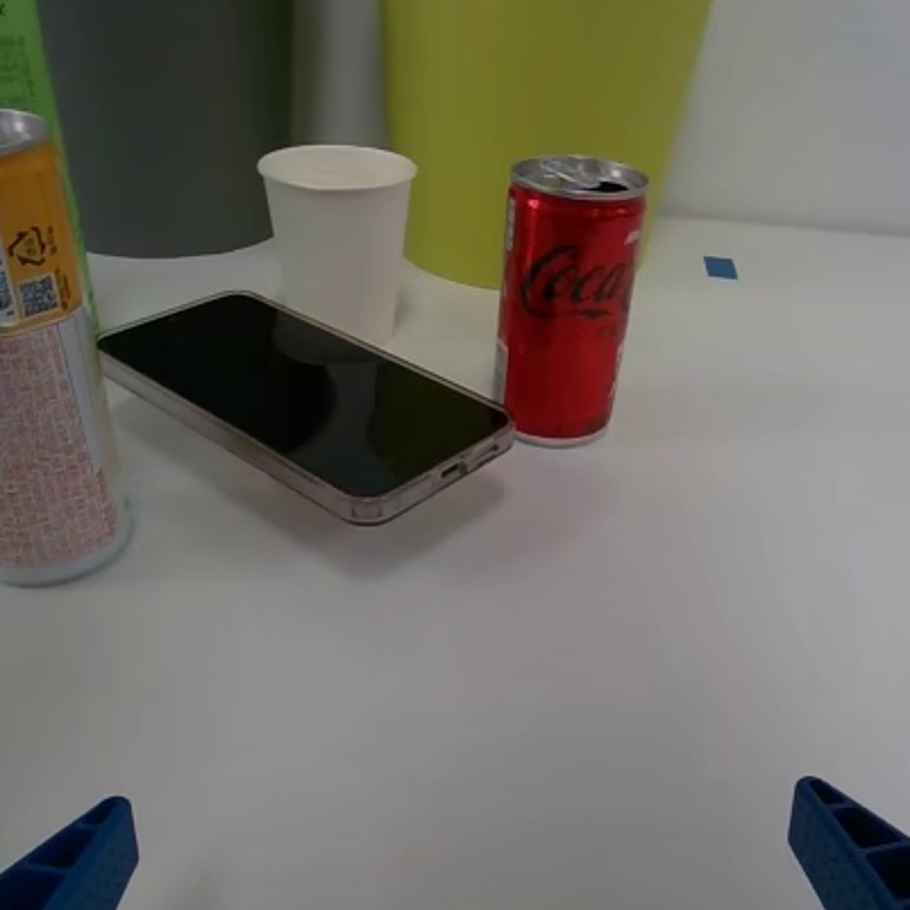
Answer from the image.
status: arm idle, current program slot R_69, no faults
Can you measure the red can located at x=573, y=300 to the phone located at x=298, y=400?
10.9 cm
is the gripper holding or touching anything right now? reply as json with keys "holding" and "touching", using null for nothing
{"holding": null, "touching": null}
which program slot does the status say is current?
the current program slot is R_69.
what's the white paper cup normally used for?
holding drinks
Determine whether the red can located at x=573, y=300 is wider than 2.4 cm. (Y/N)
Y
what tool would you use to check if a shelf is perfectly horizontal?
a spirit level
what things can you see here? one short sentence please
there's a phone, a white paper cup, a red coca-cola can, an orange and pinkish can, something bright green at the left edge, a yellow-green container, a dark grey one and a small blue square on a white surface.
